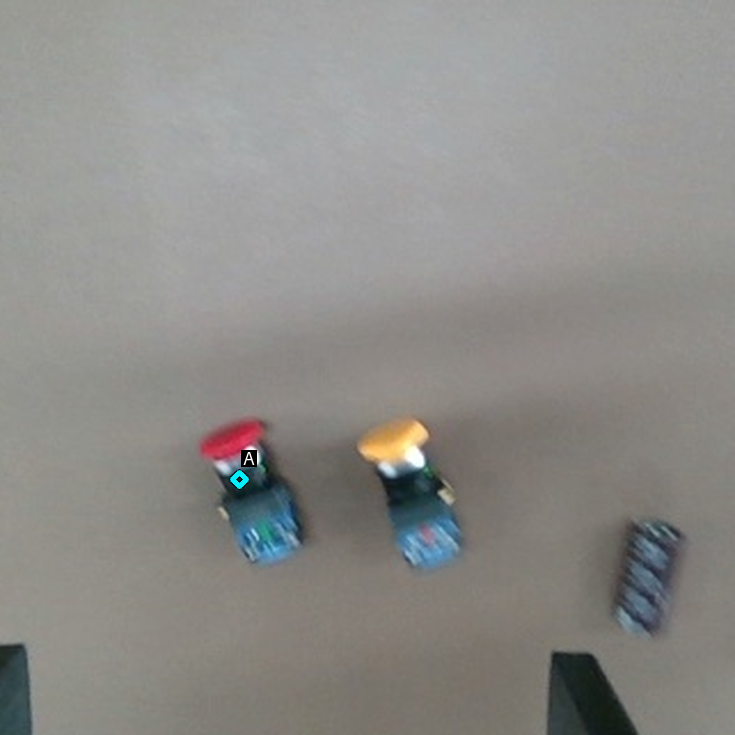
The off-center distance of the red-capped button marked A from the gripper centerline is 0.053 meters left.
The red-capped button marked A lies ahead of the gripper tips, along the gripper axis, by 0.338 meters.
